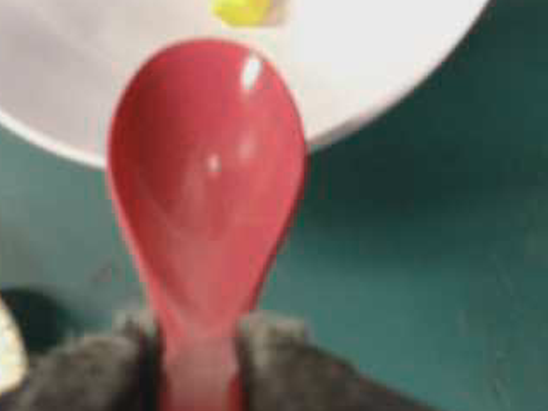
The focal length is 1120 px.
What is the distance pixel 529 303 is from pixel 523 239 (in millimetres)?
18

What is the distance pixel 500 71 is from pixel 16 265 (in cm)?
14.8

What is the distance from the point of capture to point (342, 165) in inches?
12.52

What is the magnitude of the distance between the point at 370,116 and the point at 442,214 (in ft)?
0.223

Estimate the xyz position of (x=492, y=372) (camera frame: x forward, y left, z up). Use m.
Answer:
(0.300, -0.058, -0.045)

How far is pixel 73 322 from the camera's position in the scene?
0.316 m

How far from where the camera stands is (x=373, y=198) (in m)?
0.315

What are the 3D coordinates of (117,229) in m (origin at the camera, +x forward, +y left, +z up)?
(0.320, 0.045, -0.007)

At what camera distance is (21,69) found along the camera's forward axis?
283 millimetres

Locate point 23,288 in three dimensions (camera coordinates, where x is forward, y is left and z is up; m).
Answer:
(0.319, 0.072, -0.024)

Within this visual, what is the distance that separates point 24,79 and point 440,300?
4.91 inches

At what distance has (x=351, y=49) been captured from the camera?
0.301 m

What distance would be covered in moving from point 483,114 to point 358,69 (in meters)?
0.046

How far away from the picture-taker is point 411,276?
12.16 inches

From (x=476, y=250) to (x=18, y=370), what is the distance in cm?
12.8

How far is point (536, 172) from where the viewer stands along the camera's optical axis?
312 millimetres

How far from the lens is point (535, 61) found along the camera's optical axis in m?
0.320

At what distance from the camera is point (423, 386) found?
30.1 cm
